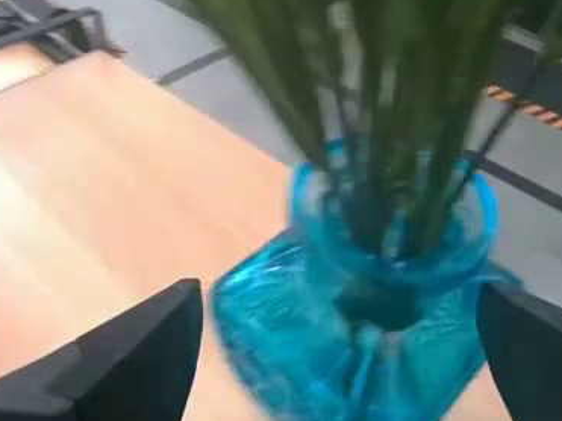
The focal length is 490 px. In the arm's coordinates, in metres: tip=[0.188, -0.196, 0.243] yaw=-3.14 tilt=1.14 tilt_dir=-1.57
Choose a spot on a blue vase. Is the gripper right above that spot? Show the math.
Blue vase: at (285, 306)
Where the gripper would land: (330, 360)
Offset right in the image ~ -0.012 m
Offset up in the image ~ 0.013 m
Image right, in the arm's axes = (cos(yaw), sin(yaw)) = (cos(-3.14), sin(-3.14)) = (-1.000, -0.002)
Image up, in the arm's axes = (-sin(yaw), cos(yaw)) = (0.002, -1.000)
Move = offset right * image right + offset up * image up = -0.012 * (-1.000, -0.002) + 0.013 * (0.002, -1.000) = (0.012, -0.013) m
Goal = tip + move = (0.188, -0.196) + (0.012, -0.013) = (0.200, -0.209) m
Distance to move = sqrt(0.012**2 + (-0.013)**2) = 0.018 m
Lined up (within 0.02 m)? 0.018 < 0.02, so yes
